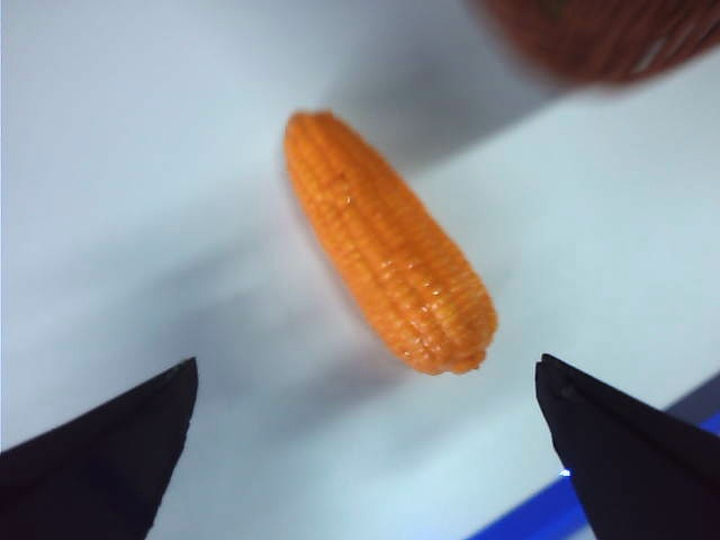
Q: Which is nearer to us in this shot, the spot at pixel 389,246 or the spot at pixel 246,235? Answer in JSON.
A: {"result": "spot at pixel 389,246"}
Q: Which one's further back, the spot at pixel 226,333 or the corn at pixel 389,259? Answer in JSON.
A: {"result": "spot at pixel 226,333"}
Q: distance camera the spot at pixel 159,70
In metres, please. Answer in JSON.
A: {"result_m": 0.275}
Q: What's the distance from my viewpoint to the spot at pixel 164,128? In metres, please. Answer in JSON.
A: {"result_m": 0.266}
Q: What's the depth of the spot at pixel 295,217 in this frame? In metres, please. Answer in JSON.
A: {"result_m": 0.261}
